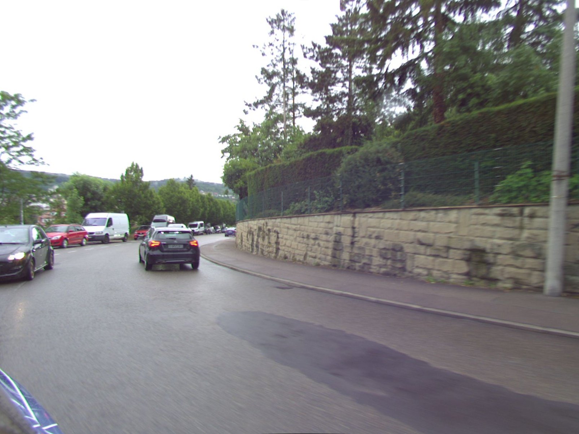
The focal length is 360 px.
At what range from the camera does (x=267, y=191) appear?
59.1 feet

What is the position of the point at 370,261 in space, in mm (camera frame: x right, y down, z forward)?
(2402, 1274, 10621)

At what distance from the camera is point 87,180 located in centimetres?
3924

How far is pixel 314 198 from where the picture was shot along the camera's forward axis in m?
14.1

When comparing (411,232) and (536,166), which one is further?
(411,232)

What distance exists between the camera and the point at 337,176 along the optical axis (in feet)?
40.2

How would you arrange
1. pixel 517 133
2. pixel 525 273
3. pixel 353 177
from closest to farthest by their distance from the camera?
pixel 525 273, pixel 517 133, pixel 353 177

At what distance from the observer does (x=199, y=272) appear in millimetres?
12140

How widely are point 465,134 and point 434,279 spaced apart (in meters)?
3.67

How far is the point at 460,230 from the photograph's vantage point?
8.52 meters

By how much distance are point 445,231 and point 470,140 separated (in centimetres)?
231

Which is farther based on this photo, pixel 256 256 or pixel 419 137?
pixel 256 256

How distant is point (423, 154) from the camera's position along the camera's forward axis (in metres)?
10.00

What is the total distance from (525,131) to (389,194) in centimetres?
405

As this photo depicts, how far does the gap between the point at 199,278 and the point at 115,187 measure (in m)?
34.3

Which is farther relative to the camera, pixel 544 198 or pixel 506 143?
pixel 506 143

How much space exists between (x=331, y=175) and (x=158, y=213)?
4051cm

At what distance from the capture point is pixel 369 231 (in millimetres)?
10704

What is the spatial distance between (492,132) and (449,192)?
1.75 m

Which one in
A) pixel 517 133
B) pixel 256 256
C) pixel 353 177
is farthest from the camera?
pixel 256 256

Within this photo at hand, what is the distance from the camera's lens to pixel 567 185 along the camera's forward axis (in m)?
6.66

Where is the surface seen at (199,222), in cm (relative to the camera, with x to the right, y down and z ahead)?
(-1762, 102, 7232)

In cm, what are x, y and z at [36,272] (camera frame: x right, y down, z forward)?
(-711, 153, 1052)
